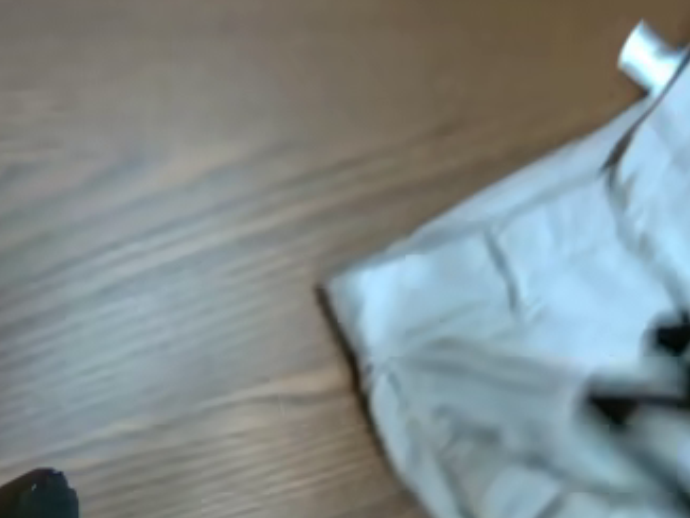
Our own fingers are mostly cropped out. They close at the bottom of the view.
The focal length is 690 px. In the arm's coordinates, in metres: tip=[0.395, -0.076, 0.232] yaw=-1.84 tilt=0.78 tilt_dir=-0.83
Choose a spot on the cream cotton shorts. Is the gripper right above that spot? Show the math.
Cream cotton shorts: at (533, 351)
Where the gripper would land: (150, 427)
Error right in the image ≈ 0.215 m
Error up in the image ≈ 0.042 m
Image right, in the arm's axes = (cos(yaw), sin(yaw)) = (cos(-1.84), sin(-1.84)) = (-0.266, -0.964)
Image up, in the arm's axes = (-sin(yaw), cos(yaw)) = (0.964, -0.266)
Move = error right × image right + error up × image up = 0.215 × (-0.266, -0.964) + 0.042 × (0.964, -0.266) = (-0.017, -0.218) m
Goal = tip + move = (0.395, -0.076) + (-0.017, -0.218) = (0.378, -0.294) m
Length of the move = √((-0.017)² + (-0.218)²) = 0.219 m
Lined up (within 0.02 m)? 0.219 ≥ 0.02, so no
